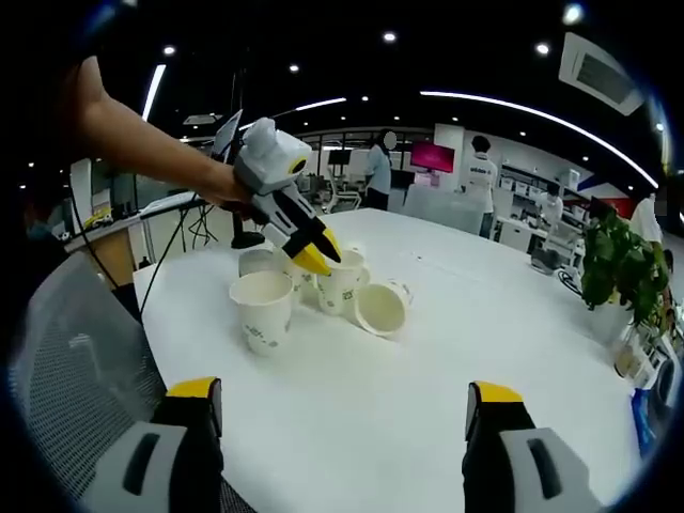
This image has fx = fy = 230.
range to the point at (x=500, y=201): 2.409 m
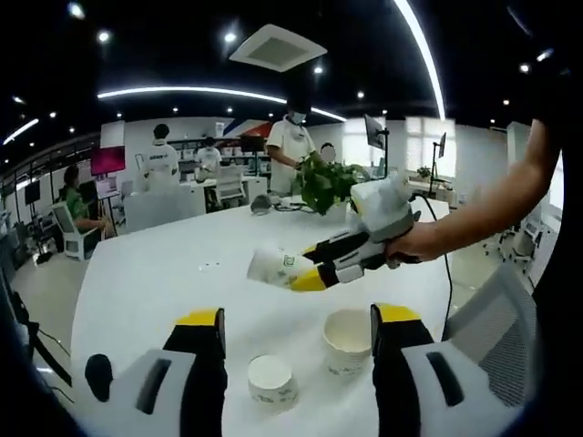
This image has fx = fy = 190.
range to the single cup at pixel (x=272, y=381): 0.153 m
